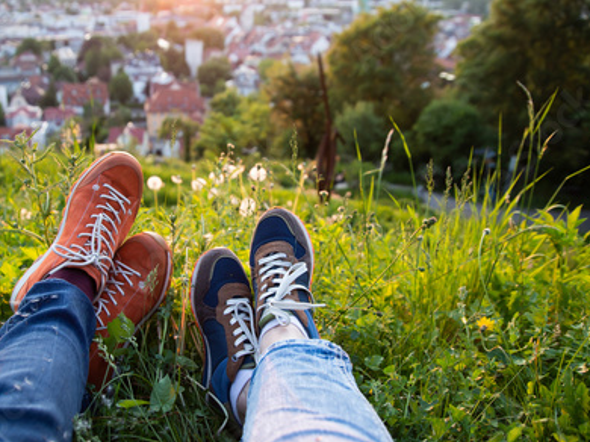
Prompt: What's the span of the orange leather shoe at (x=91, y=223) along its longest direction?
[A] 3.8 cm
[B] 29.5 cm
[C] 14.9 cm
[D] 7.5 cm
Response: B

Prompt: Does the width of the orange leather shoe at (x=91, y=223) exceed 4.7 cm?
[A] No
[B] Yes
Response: B

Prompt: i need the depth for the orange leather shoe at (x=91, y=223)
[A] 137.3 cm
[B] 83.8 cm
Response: B

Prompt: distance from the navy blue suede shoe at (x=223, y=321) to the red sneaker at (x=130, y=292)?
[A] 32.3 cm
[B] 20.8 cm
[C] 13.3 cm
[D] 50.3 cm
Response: C

